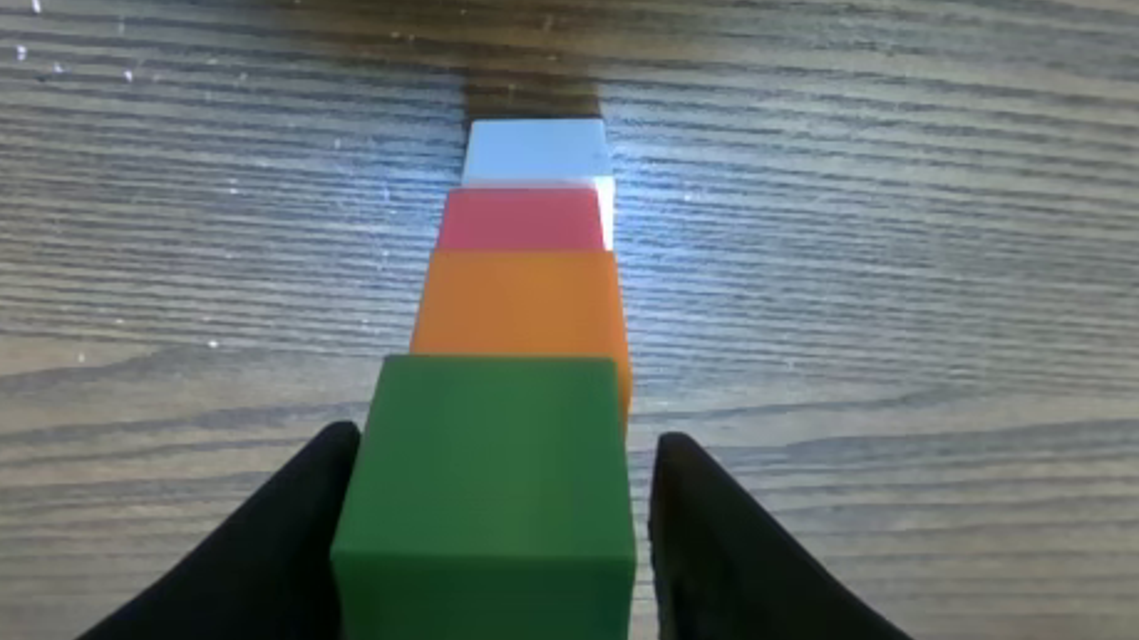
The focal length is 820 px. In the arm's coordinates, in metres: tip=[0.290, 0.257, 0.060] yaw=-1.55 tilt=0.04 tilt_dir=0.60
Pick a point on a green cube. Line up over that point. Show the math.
Green cube: at (487, 487)
Where the gripper would land: (522, 207)
Error right in the picture ≈ -0.001 m
Error up in the picture ≈ 0.016 m (measured parallel to the ground, though from here the point appears below the landing spot)
Picture right, in the arm's axes = (cos(yaw), sin(yaw)) = (cos(-1.55), sin(-1.55)) = (0.021, -1.000)
Picture up, in the arm's axes = (-sin(yaw), cos(yaw)) = (1.000, 0.021)
Move = error right · picture right + error up · picture up = -0.001 · (0.021, -1.000) + 0.016 · (1.000, 0.021) = (0.016, 0.001) m
Goal = tip + move = (0.290, 0.257) + (0.016, 0.001) = (0.306, 0.258) m
Length of the move = √(0.016² + 0.001²) = 0.016 m
Lined up before the move (within 0.02 m)? 0.016 < 0.02, so yes
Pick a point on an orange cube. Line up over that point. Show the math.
Orange cube: at (522, 303)
Where the gripper would land: (522, 207)
Error right in the picture ≈ 0.001 m
Error up in the picture ≈ 0.016 m (measured parallel to the ground, though from here the point appears below the landing spot)
Picture right, in the arm's axes = (cos(yaw), sin(yaw)) = (cos(-1.55), sin(-1.55)) = (0.021, -1.000)
Picture up, in the arm's axes = (-sin(yaw), cos(yaw)) = (1.000, 0.021)
Move = error right · picture right + error up · picture up = 0.001 · (0.021, -1.000) + 0.016 · (1.000, 0.021) = (0.016, -0.001) m
Goal = tip + move = (0.290, 0.257) + (0.016, -0.001) = (0.306, 0.256) m
Length of the move = √(0.016² + (-0.001)²) = 0.016 m
Lined up before the move (within 0.02 m)? 0.016 < 0.02, so yes
